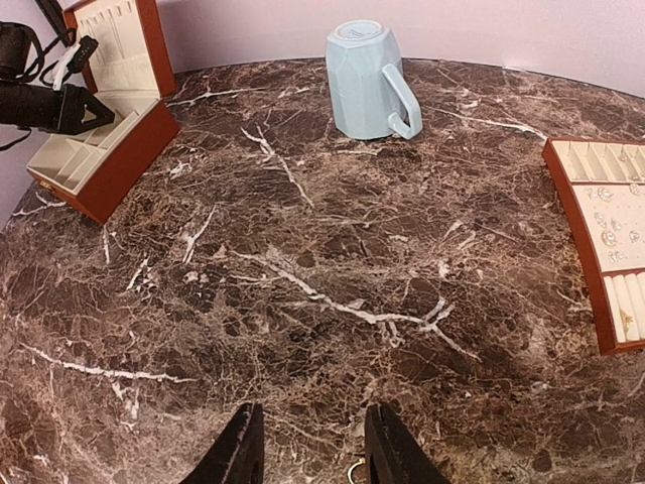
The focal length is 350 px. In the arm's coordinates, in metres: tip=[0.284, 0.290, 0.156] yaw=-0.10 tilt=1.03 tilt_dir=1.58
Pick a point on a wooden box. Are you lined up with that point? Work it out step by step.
Wooden box: at (599, 176)
Where the gripper would land if lowered straight down: (356, 431)
Offset right in the picture ~ 0.254 m
Offset up in the picture ~ 0.178 m
Picture right, in the arm's axes = (cos(yaw), sin(yaw)) = (cos(-0.10), sin(-0.10)) = (0.995, -0.100)
Picture up, in the arm's axes = (-sin(yaw), cos(yaw)) = (0.100, 0.995)
Move = offset right * picture right + offset up * picture up = 0.254 * (0.995, -0.100) + 0.178 * (0.100, 0.995) = (0.271, 0.152) m
New position = tip + move = (0.284, 0.290) + (0.271, 0.152) = (0.555, 0.442) m
Length of the move = sqrt(0.271**2 + 0.152**2) = 0.311 m
Lined up (within 0.02 m)? 0.311 >= 0.02, so no
